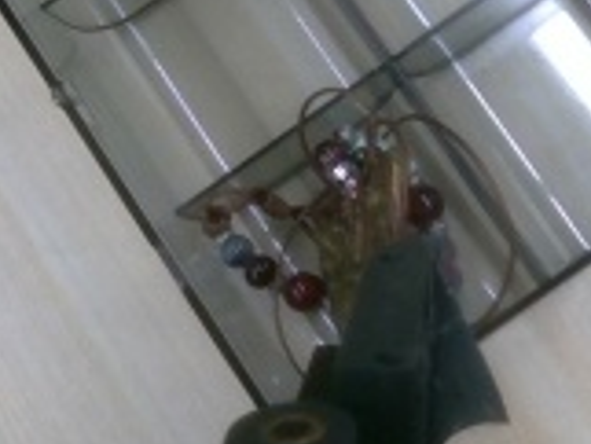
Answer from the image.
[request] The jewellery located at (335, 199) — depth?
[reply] 18.8cm
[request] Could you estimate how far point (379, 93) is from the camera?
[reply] 20.2cm
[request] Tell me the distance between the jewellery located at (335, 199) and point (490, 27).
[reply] 6.0cm
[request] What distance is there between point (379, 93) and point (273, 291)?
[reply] 5.7cm
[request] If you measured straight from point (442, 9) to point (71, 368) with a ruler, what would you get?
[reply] 13.2cm
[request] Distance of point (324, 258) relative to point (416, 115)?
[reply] 4.3cm
